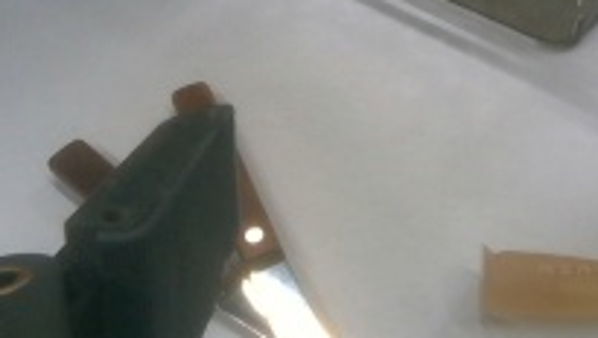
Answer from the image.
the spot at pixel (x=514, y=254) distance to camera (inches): 7
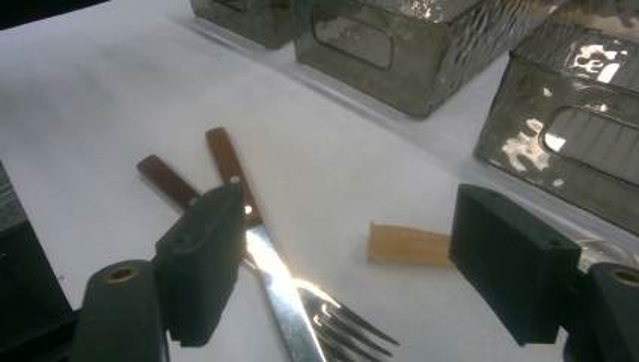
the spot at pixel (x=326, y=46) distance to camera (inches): 11
